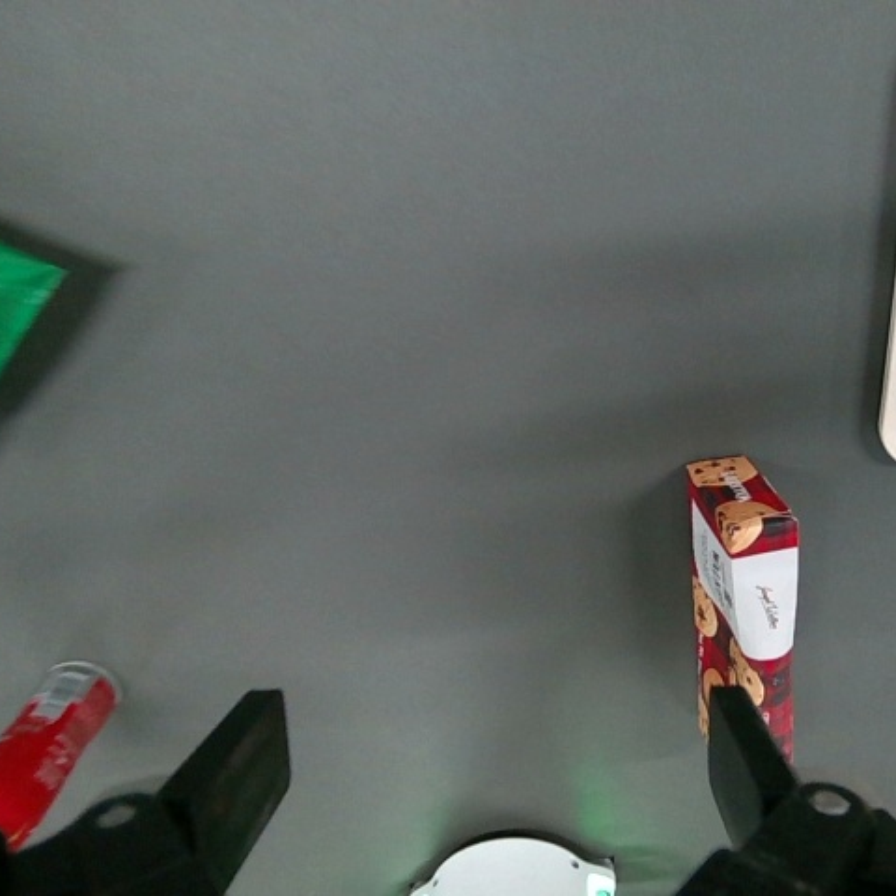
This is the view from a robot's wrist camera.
| the red bottle at pixel (25, 751) lateral position vs fingertips | 12 inches left |
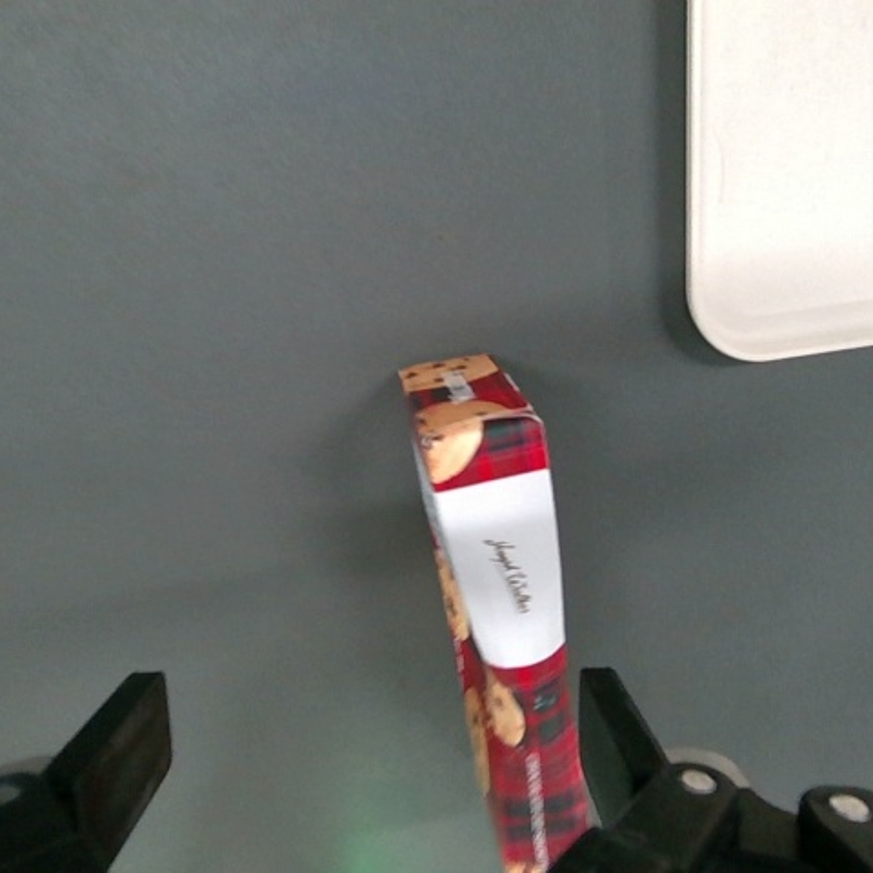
| the pale tray at pixel (844, 162) lateral position vs fingertips | 7 inches right |
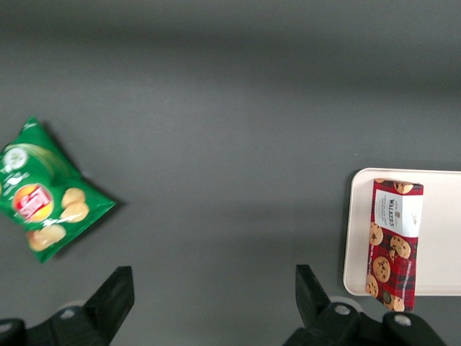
| the chip bag at pixel (43, 194) lateral position vs fingertips | 11 inches left |
